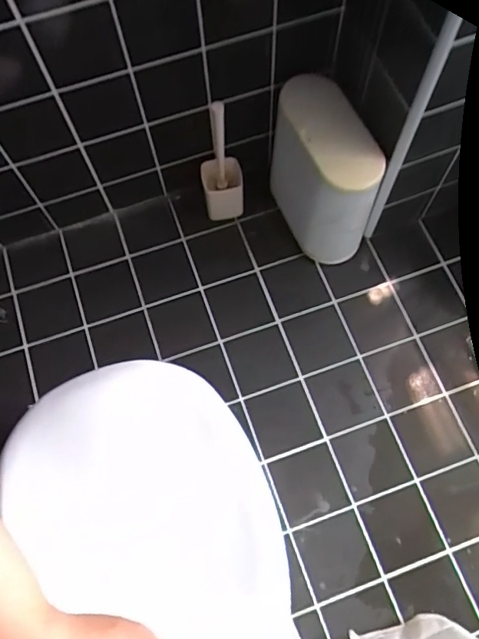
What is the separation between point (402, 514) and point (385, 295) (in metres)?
0.506

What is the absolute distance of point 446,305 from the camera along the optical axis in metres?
1.243

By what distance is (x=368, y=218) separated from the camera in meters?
1.200

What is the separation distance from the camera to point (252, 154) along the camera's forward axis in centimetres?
133.5

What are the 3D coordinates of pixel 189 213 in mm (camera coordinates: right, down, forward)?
(-142, -298, 1426)

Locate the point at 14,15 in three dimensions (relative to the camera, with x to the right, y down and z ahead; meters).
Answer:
(-0.356, -0.479, 0.797)

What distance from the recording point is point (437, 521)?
107.4cm

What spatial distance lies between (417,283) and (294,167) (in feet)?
1.396

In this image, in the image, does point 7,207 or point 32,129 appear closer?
point 32,129

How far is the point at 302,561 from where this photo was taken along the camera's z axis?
106.3 centimetres

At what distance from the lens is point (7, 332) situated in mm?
1242

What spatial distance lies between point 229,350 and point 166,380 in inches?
18.17

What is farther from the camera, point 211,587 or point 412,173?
point 412,173

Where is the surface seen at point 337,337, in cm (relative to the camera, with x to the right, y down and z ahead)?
(23.5, 4.3, 121.0)

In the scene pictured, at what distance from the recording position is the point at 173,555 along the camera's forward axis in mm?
712

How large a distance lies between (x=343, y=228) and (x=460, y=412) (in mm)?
499

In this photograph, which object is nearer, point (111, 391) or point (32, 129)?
point (111, 391)

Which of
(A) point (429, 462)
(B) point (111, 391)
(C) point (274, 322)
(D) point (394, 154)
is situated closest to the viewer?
(B) point (111, 391)

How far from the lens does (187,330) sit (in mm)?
1253

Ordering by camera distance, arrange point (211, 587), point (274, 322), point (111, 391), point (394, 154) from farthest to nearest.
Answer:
point (274, 322) > point (394, 154) > point (111, 391) > point (211, 587)

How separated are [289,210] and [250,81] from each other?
0.300 m

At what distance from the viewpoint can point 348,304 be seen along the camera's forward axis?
125.0 centimetres

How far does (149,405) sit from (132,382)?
1.75 inches
